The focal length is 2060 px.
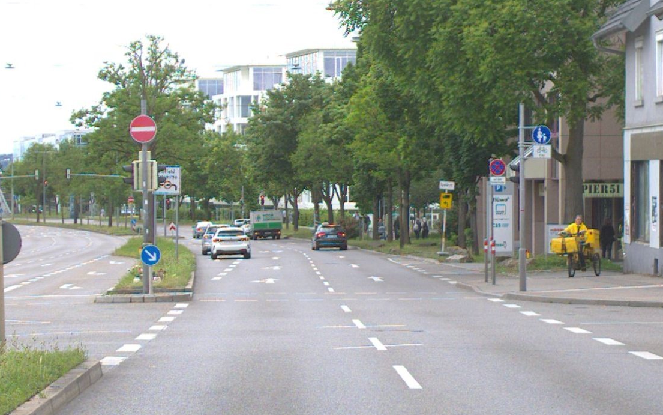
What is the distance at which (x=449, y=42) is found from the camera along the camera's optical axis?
61.6m

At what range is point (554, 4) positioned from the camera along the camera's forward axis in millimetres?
60672

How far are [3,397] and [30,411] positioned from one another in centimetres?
21

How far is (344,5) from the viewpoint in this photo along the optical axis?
63.6 m

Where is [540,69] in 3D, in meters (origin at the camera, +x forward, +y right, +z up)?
(58.59, 5.93, 3.89)

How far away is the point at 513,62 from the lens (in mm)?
58269

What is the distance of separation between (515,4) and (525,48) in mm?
1394

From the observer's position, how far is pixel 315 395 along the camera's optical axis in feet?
60.1

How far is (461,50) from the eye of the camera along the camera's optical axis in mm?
60601

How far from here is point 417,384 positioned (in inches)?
770

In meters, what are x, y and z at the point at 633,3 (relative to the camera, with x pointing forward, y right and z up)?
(59.87, 8.75, 5.87)

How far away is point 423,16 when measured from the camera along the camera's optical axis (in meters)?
61.6

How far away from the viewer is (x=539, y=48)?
5846 cm

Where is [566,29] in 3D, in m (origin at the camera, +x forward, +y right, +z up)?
(57.94, 6.61, 4.97)
